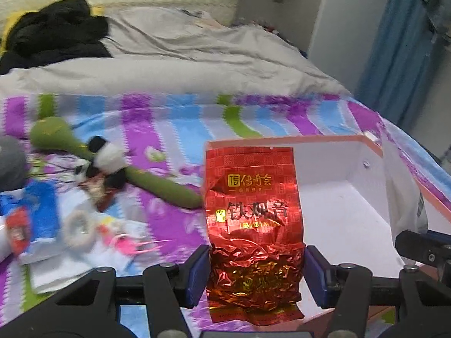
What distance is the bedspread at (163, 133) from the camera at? 24.7 in
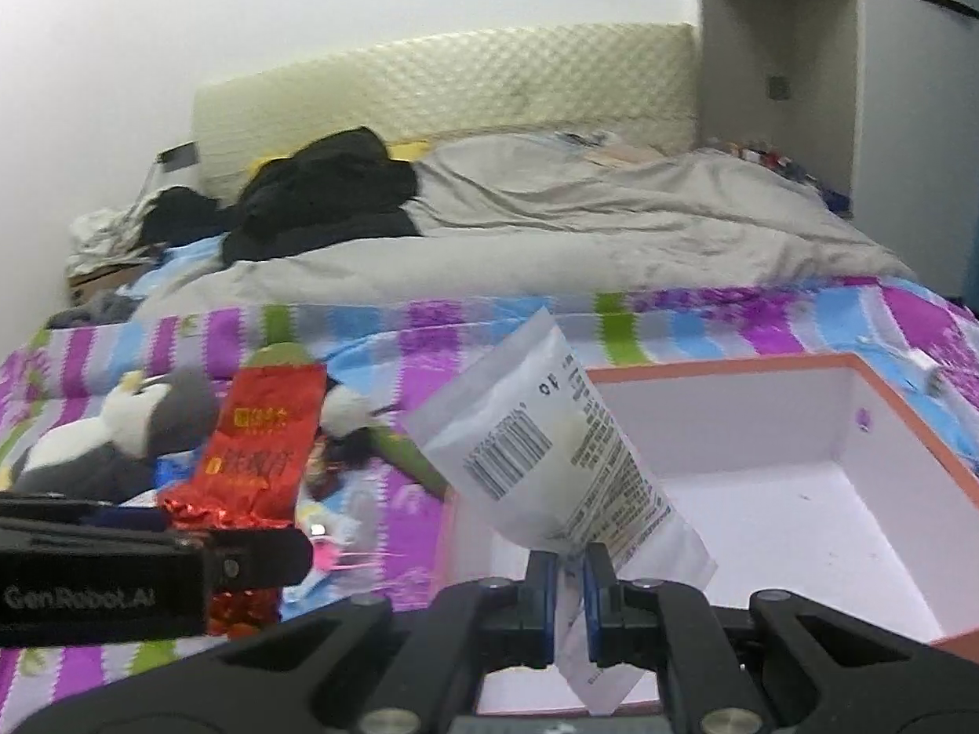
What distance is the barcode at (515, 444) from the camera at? 5.9 in
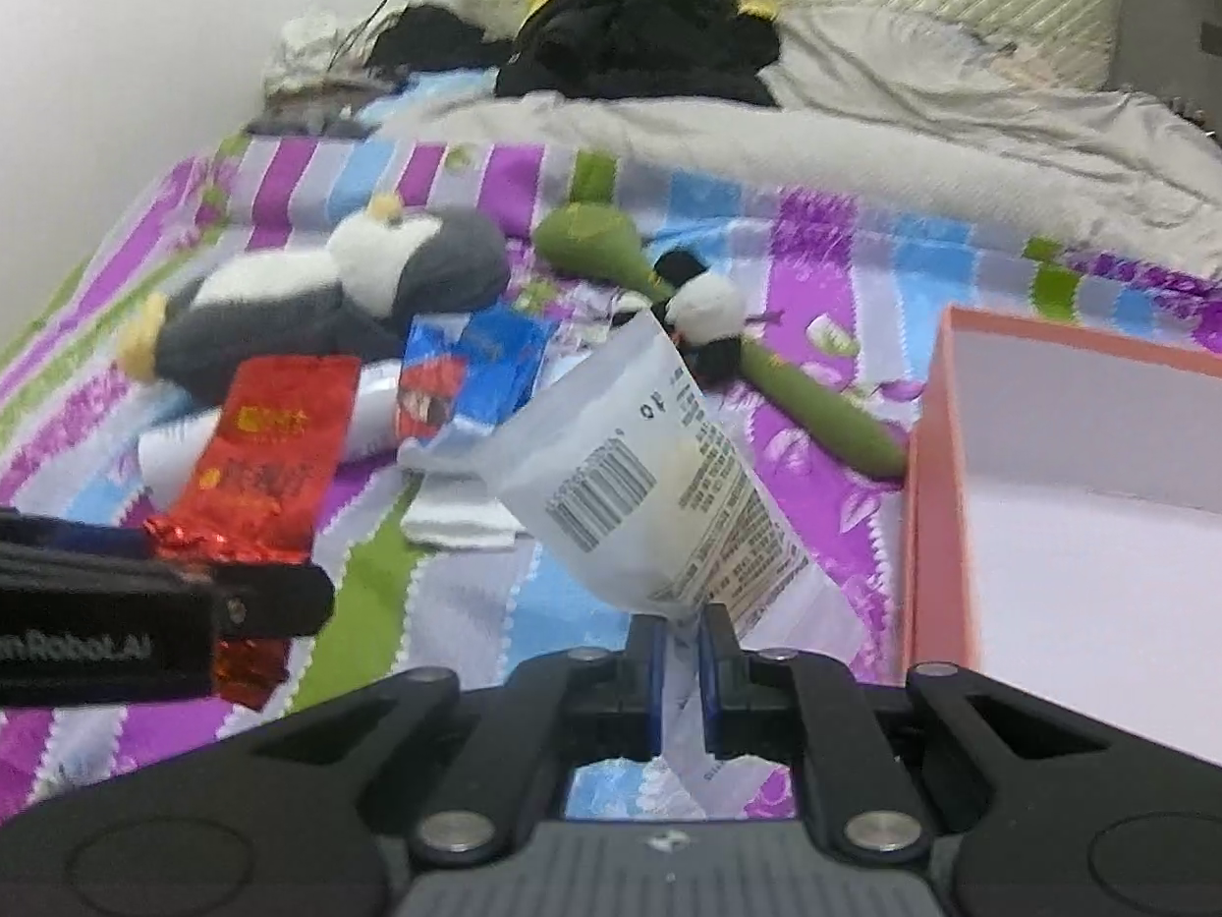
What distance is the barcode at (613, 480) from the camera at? 5.9 in
